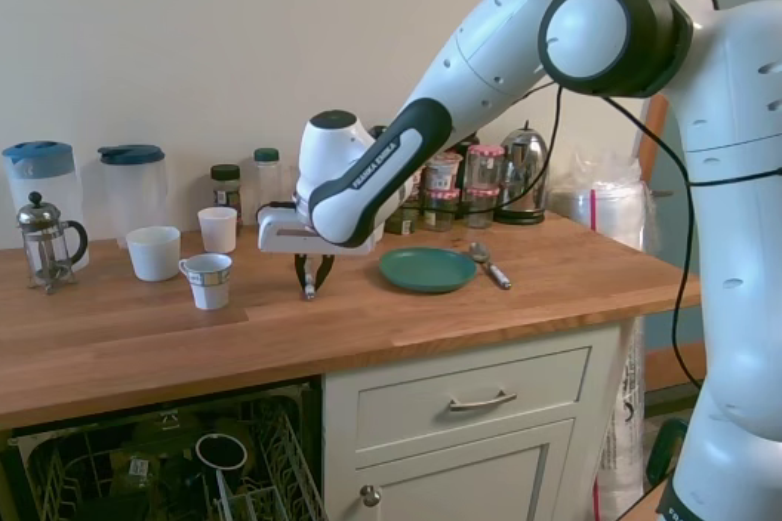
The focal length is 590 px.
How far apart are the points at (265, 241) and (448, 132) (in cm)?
40.6
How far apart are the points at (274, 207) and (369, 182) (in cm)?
25.4
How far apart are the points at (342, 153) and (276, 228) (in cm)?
18.7
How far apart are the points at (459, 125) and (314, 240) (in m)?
0.37
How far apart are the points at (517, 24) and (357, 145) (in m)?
0.29
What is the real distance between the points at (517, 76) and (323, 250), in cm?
46.0
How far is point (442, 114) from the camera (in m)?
0.67
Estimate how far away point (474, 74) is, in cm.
65.0
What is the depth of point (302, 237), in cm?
99.2
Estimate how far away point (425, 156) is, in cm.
69.8
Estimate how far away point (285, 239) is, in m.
0.99
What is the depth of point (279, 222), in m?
0.97
